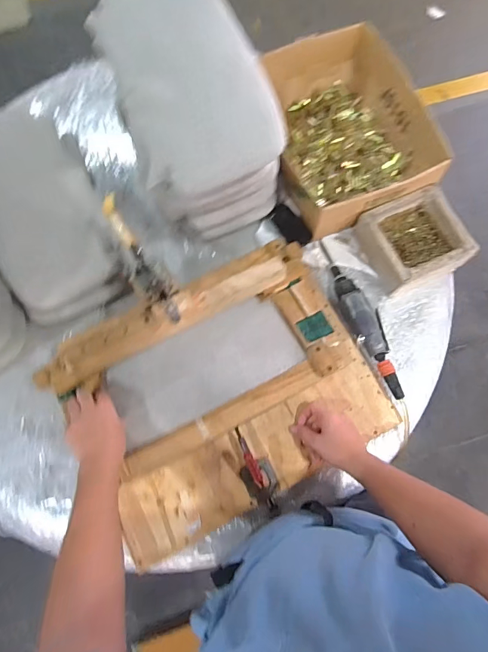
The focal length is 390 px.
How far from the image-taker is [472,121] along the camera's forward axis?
1863mm

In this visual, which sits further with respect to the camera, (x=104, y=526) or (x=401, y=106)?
(x=401, y=106)

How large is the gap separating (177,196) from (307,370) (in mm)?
369

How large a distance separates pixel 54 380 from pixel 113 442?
18.7 centimetres

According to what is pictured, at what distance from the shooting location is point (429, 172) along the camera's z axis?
2.498 feet

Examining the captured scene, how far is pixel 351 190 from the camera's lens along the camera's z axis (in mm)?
867

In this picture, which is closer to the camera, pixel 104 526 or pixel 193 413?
pixel 104 526

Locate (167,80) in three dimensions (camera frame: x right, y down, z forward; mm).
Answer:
(-121, -388, 637)

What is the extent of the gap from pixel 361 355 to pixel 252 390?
0.754 feet

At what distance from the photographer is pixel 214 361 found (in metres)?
0.702

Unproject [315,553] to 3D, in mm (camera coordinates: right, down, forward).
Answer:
(78, 248, 414)

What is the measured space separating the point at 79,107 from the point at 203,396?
30.10 inches

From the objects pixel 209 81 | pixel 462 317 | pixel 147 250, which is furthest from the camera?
pixel 462 317

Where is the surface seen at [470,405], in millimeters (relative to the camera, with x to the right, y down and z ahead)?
(922, 327, 1578)

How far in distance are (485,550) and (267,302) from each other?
49.9 cm

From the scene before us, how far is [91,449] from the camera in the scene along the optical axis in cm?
57.3

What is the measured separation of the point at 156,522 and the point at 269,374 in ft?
1.096

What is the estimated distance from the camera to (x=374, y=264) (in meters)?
0.805

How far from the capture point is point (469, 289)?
1.624 metres

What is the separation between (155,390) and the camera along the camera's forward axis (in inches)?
26.78

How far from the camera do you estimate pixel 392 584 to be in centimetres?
33.1

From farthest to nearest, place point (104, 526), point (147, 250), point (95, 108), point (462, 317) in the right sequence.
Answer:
point (462, 317)
point (95, 108)
point (147, 250)
point (104, 526)

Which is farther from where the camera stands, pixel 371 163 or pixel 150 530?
pixel 371 163
